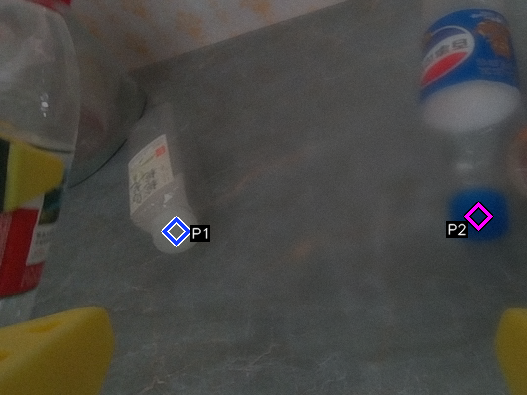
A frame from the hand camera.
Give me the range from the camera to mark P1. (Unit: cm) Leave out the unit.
34
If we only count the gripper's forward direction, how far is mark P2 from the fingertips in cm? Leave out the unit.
11
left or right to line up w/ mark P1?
left
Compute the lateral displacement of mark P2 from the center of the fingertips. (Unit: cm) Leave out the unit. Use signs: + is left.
-9
